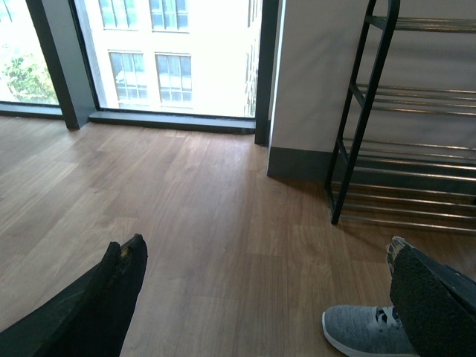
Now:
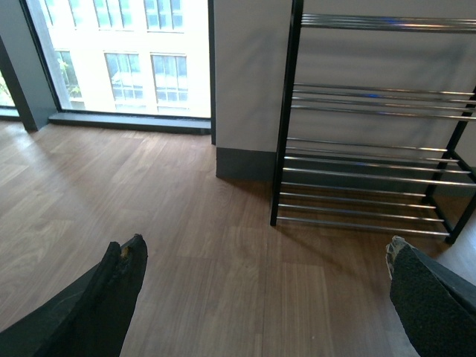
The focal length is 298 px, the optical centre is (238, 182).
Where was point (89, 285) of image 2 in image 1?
on the gripper
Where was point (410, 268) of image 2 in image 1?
on the gripper
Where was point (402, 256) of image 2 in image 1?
on the gripper
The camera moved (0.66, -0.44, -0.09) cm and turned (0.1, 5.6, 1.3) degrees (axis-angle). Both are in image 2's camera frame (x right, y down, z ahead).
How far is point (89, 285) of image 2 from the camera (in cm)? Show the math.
Match in image 1: it moves with the camera, so can't triangulate
Depth by eye ≈ 7.2 cm
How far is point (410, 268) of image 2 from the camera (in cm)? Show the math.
Match in image 1: it moves with the camera, so can't triangulate
Depth by eye ≈ 8.4 cm
